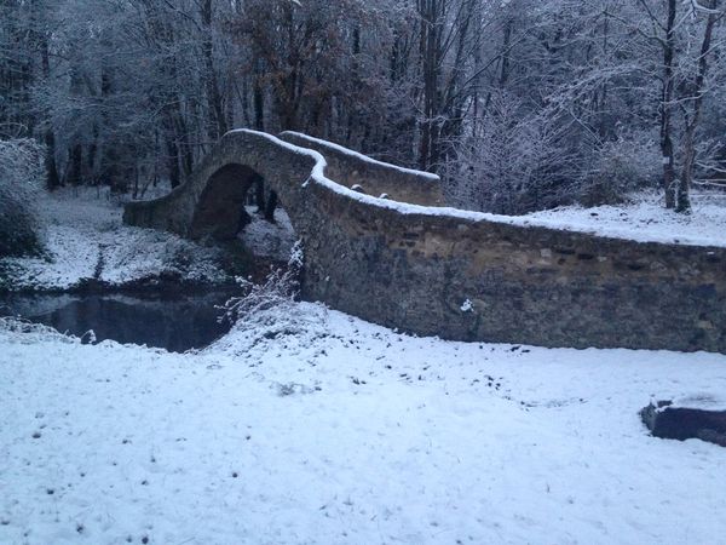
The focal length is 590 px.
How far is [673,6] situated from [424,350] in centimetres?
1045

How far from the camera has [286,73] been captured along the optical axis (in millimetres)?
18812

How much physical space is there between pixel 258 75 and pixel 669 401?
1630 centimetres

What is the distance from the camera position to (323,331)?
9.59 m

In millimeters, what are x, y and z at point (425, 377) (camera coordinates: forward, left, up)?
(8078, -853, -1432)

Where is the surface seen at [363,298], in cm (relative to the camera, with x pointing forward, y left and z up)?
(1009, -1, -44)

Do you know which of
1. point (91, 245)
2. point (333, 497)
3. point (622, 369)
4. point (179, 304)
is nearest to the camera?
point (333, 497)

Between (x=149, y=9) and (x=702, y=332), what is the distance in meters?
20.7

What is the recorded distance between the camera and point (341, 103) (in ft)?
68.4

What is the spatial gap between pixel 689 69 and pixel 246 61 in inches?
521

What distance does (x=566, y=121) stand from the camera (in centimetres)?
1850

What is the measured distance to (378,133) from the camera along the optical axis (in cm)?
2231

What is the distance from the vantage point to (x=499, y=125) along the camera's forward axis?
54.7ft

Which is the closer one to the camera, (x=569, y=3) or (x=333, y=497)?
(x=333, y=497)

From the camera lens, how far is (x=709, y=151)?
55.5 ft

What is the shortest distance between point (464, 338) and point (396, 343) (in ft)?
3.42

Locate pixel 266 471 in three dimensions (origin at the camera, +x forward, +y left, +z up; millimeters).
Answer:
(5418, 883, -1826)

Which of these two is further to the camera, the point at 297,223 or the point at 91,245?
the point at 91,245

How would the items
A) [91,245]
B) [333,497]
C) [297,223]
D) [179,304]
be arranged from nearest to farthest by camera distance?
1. [333,497]
2. [297,223]
3. [179,304]
4. [91,245]

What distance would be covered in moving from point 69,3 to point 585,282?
67.7 ft

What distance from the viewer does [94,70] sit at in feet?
74.9

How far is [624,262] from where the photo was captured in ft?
27.0

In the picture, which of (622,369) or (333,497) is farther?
(622,369)
